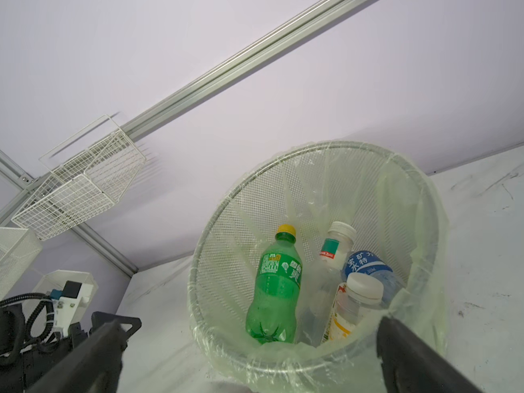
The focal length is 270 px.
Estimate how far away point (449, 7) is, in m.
0.433
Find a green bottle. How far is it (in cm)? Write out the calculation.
Position in the image: (277, 281)
Opposite edges: (255, 282), (300, 286)
Span in the image = sqrt((300 - 255)^2 + (286 - 282)^2) = 45 px
Actual span ≈ 6.0 cm
Depth = focal length * actual span / span in the image = 270 * 6.0 / 45 = 36.0 cm
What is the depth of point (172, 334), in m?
0.653
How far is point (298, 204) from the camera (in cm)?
42.1
